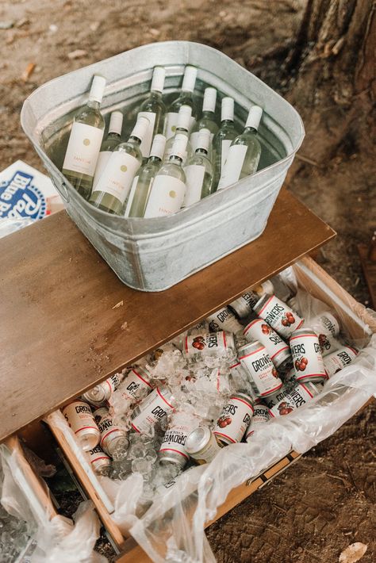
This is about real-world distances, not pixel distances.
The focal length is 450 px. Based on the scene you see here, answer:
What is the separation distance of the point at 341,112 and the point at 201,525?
184 centimetres

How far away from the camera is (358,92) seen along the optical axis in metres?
1.98

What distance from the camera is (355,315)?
1.20 m

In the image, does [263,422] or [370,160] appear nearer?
[263,422]

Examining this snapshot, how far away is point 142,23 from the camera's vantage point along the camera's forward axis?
104 inches

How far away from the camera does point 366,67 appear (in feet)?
6.18

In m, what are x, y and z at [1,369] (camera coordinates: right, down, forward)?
(-0.40, 0.19, 0.98)

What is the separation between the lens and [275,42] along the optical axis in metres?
2.53

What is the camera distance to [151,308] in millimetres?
1070

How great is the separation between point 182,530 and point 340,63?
75.7 inches

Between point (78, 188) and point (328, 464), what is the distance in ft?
3.68

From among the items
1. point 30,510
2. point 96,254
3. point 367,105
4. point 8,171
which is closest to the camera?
point 30,510

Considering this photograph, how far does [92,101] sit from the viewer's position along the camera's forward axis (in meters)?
1.10

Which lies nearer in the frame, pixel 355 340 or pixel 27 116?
pixel 27 116

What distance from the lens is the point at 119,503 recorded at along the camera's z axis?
0.91 meters

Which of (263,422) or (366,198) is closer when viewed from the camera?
(263,422)

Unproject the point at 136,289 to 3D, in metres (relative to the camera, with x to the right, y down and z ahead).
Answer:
(-0.12, 0.02, 1.09)

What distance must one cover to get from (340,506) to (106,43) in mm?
2503

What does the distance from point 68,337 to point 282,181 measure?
596 millimetres

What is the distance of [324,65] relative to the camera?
2053mm

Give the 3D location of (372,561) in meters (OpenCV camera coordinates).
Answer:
(0.52, 0.79, 1.27)

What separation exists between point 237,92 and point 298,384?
77 cm

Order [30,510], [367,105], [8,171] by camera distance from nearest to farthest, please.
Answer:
[30,510], [8,171], [367,105]
